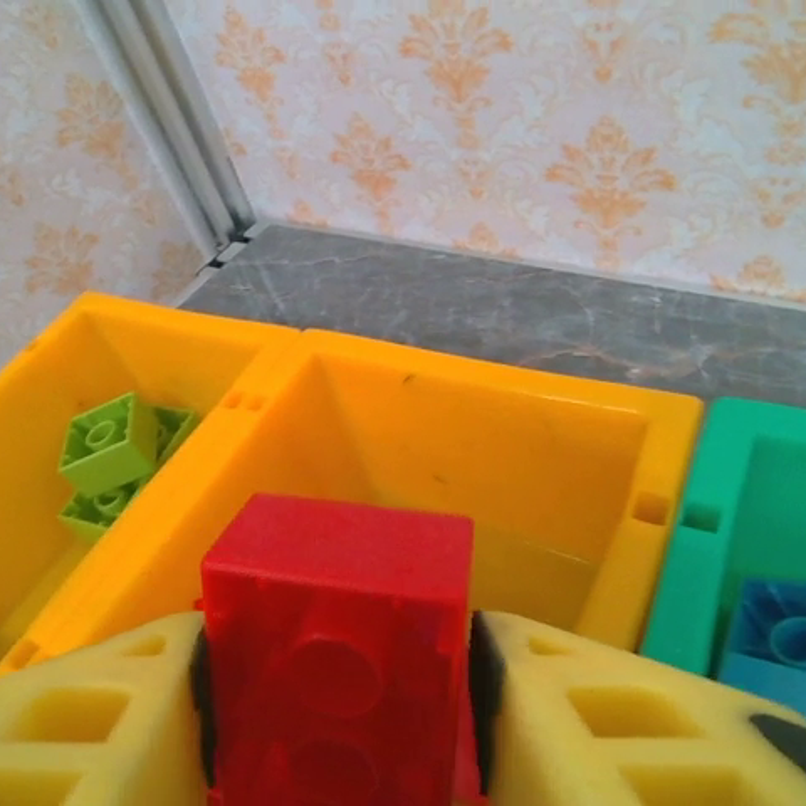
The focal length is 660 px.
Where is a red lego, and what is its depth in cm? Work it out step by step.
Position in the image: (338, 655)
Endpoints: (206, 648), (467, 656)
Apparent size = √((467 - 206)² + (656 - 648)²) = 261 px
Actual size ≈ 3.2 cm
Depth = focal length · actual size / apparent size = 660 · 3.2 / 261 = 8.1 cm
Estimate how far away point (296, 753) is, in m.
0.080
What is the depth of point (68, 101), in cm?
40.5
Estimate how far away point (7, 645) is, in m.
0.259
